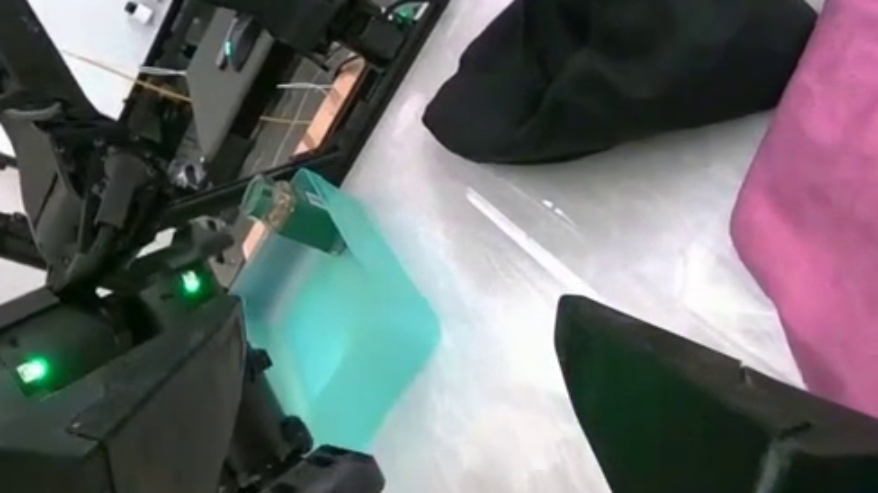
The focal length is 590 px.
Would shoving the pink cloth at (823,227) rightward bring it closer to the middle of the picture?

No.

In the picture, is moving to the pink cloth at (823,227) from the centre a move away from or towards the left edge?

Away from.

